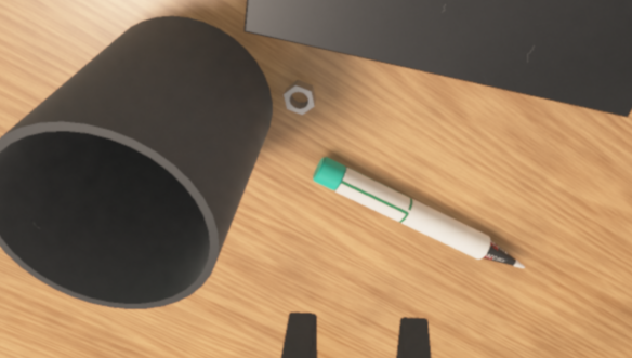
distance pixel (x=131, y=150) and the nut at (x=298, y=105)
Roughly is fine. Close to 9 centimetres.
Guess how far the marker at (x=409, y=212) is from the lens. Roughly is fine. Looks like 28 centimetres.
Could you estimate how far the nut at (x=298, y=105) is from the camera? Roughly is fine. It's roughly 26 centimetres from the lens.
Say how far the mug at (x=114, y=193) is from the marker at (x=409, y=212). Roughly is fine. About 14 centimetres.
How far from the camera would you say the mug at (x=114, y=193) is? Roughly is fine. It's 25 centimetres away.
